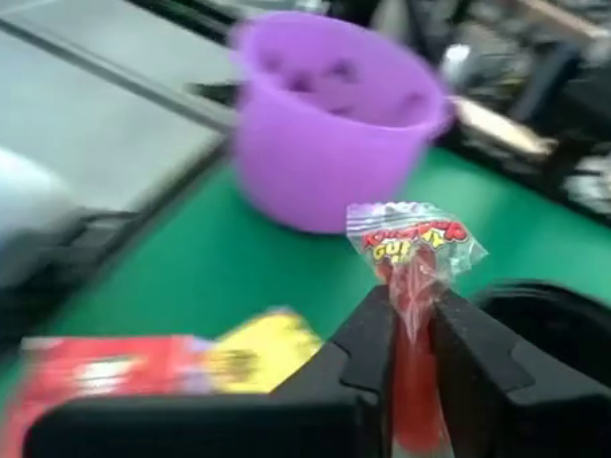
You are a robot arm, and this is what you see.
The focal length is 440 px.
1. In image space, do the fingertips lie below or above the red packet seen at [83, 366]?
Above.
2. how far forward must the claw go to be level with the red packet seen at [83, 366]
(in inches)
3.8 inches.
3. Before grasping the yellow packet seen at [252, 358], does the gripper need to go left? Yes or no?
Yes.
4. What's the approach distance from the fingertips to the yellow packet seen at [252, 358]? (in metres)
0.133 metres.
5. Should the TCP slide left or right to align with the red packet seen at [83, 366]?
Left.
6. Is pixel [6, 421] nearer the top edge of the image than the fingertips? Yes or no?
No.
